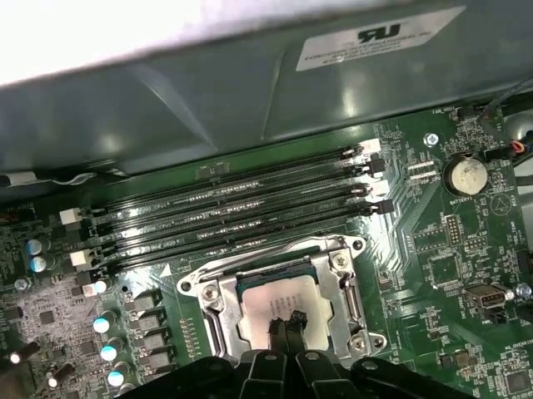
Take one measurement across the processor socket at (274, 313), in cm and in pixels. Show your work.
Actual size: about 8.3 cm
Edges: (206, 328), (359, 295)
Apparent size = sqrt((359 - 206)^2 + (328 - 295)^2) = 157 px
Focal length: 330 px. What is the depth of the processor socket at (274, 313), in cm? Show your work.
Depth = focal length * actual size / apparent size = 330 * 8.3 / 157 = 17.4 cm
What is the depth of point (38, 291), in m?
0.173
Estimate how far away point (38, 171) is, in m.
0.133
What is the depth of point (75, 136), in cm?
9.2
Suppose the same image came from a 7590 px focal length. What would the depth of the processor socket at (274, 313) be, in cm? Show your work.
Depth = focal length * actual size / apparent size = 7590 * 8.3 / 157 = 401.3 cm
